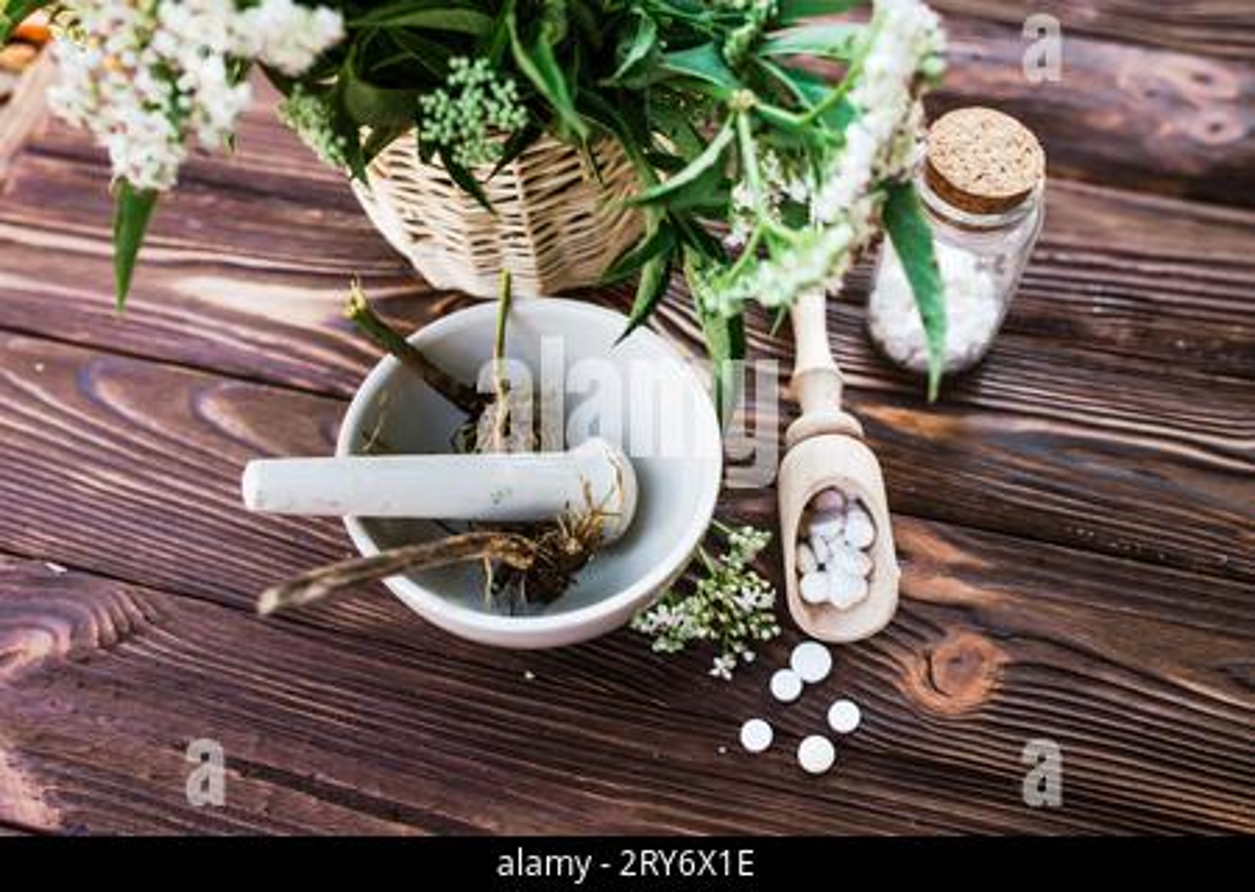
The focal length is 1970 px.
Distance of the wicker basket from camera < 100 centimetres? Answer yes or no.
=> yes
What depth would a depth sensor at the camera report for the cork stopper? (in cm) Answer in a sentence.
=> Relative to the camera, the cork stopper sits at a depth of 62.0 centimetres.
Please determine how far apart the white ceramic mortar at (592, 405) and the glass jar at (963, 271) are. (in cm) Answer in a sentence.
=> The straight-line distance between the white ceramic mortar at (592, 405) and the glass jar at (963, 271) is 14.0 centimetres.
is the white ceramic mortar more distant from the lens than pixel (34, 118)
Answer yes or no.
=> no
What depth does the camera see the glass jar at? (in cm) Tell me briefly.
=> The glass jar is at a depth of 67.3 centimetres.
